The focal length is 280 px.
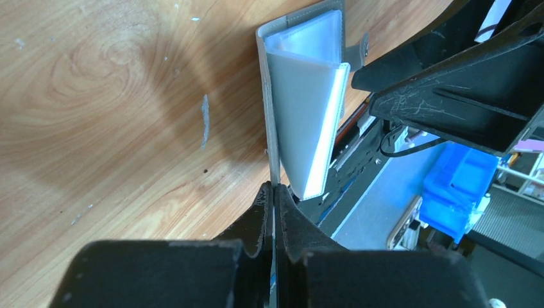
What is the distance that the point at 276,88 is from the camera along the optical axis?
0.155 meters

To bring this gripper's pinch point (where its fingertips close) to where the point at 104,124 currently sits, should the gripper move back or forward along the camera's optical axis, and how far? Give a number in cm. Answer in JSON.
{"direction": "back", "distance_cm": 2.2}

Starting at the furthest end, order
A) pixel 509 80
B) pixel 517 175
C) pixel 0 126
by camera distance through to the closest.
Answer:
pixel 517 175 → pixel 509 80 → pixel 0 126

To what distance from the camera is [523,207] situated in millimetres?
3782

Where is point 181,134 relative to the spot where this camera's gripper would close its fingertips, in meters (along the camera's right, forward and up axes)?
(-0.053, 0.008, 0.030)

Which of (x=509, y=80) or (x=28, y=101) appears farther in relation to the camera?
(x=509, y=80)

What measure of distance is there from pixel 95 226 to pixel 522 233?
494.3 cm

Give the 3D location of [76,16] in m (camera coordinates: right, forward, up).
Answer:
(-0.077, 0.105, 0.054)

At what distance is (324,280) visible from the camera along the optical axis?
0.105 feet

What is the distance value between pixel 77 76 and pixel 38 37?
0.056 feet

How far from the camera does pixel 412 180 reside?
23.07 inches

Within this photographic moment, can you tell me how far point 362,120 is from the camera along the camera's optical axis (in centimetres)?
31.6

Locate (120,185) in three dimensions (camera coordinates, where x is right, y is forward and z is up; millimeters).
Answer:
(-81, 144, -15)

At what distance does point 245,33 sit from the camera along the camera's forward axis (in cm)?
16.1

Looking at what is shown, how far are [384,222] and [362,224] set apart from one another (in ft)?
0.415

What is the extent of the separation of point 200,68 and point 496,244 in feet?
15.622

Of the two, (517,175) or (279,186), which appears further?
(517,175)

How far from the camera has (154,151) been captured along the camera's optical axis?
0.492ft

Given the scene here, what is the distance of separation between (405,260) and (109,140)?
138 mm

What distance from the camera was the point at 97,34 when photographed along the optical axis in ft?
0.367

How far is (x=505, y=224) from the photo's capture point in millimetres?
3768

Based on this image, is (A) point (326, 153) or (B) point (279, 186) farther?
(A) point (326, 153)

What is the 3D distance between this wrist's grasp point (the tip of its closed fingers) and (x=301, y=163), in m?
0.029

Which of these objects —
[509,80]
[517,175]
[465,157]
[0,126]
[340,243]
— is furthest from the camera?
[517,175]

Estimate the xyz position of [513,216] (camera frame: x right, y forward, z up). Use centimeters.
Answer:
(325.8, 377.5, -82.4)

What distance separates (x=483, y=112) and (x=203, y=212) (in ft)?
0.608

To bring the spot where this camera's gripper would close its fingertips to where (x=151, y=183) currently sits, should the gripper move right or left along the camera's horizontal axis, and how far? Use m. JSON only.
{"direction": "left", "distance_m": 0.070}
